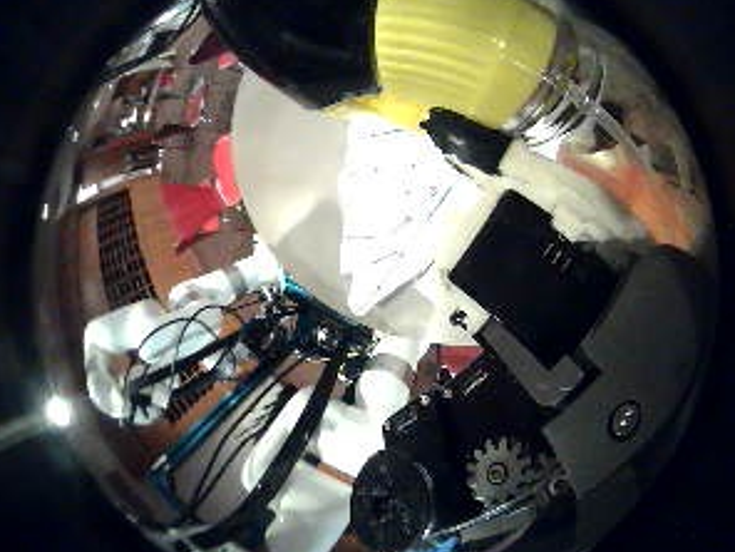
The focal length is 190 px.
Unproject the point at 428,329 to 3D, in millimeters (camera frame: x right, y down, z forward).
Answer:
(119, 105, 354)

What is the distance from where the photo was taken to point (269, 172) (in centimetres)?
36.0

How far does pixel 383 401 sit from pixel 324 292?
25.5cm

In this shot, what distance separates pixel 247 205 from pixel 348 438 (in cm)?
54.1

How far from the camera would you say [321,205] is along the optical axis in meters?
0.338

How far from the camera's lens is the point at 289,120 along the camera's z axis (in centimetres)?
29.4

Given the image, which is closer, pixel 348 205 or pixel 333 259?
pixel 348 205

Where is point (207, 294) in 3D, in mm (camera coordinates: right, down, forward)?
(-384, 43, 370)

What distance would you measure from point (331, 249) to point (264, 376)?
1.872ft

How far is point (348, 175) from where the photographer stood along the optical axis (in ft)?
0.906

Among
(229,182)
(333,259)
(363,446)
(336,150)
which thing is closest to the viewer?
(363,446)

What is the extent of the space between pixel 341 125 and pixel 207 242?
2830 mm

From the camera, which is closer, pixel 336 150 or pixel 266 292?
pixel 336 150

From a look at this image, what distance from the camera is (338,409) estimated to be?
24.9cm

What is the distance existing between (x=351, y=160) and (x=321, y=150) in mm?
79

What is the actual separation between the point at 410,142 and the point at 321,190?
0.580 ft

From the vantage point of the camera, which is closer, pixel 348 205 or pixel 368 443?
pixel 368 443

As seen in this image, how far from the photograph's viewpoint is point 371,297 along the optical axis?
0.278 meters

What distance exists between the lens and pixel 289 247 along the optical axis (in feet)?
1.352

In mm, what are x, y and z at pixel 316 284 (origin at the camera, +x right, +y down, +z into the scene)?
(-115, 19, 421)

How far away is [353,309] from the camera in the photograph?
0.312 meters

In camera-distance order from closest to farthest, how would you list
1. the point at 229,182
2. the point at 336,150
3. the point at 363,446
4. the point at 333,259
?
the point at 363,446 → the point at 336,150 → the point at 333,259 → the point at 229,182

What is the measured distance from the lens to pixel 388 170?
0.841 feet
